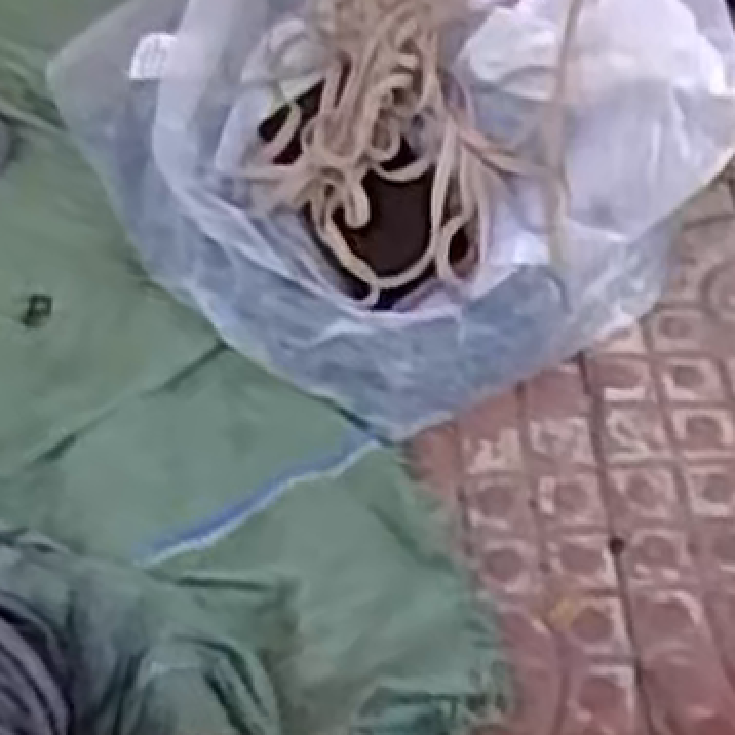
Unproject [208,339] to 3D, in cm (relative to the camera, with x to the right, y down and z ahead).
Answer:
(-9.6, -1.7, 98.5)

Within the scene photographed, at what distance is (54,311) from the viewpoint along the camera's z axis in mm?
1015

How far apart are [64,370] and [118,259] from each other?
4.22 inches

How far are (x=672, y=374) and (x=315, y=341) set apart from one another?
0.731 feet

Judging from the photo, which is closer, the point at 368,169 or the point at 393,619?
the point at 393,619

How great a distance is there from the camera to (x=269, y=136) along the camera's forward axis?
3.281 ft

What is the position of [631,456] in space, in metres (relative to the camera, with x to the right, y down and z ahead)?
(0.154, 0.052, 0.937)

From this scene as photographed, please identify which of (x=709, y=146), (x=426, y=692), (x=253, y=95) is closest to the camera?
(x=426, y=692)

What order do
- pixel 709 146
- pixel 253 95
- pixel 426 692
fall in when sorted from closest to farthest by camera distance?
pixel 426 692 → pixel 709 146 → pixel 253 95

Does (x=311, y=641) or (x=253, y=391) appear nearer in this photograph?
(x=311, y=641)

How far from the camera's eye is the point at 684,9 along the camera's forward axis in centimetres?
91.4

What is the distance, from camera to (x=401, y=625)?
0.858 metres

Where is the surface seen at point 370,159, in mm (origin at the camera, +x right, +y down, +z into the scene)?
(2, -124, 955)

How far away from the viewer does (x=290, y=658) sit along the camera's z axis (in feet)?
2.758

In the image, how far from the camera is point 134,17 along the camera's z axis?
112.0 centimetres

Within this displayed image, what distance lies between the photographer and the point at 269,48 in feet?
3.361

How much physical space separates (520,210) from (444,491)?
17.1 cm

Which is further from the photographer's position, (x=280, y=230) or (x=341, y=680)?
(x=280, y=230)

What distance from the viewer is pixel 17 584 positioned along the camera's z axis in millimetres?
814

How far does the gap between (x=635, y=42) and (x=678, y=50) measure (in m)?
0.028

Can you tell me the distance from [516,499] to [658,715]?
0.155 meters

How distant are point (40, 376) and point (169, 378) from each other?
7.6 centimetres

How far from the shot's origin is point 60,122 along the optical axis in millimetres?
1127
